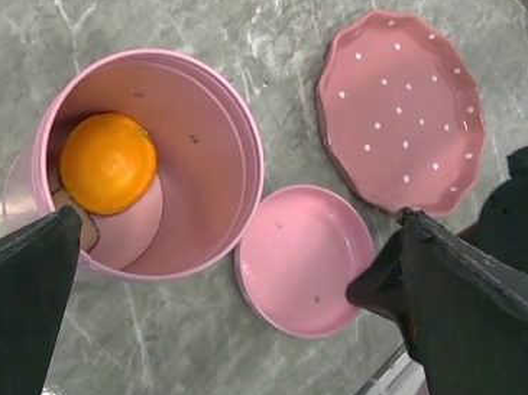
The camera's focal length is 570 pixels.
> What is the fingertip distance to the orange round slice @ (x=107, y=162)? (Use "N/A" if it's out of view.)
206 millimeters from the fingertips.
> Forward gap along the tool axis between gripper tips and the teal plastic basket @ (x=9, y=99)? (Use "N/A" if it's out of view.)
N/A
